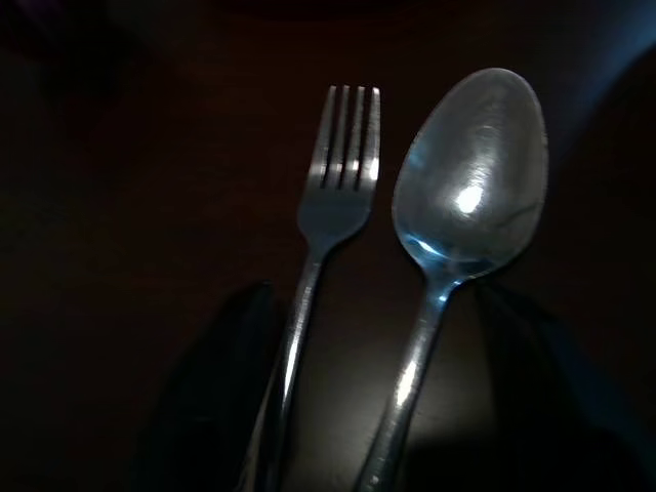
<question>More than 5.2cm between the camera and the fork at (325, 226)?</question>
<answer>Yes</answer>
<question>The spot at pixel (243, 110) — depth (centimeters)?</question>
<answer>15.0cm</answer>
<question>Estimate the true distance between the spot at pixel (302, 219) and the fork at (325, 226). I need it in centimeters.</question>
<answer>0.7cm</answer>
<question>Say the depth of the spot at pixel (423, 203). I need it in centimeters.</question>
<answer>11.3cm</answer>
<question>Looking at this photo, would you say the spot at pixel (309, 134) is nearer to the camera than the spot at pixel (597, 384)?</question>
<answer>No</answer>
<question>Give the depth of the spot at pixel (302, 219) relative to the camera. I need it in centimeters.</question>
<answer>11.7cm</answer>
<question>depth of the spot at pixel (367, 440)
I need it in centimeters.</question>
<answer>9.3cm</answer>
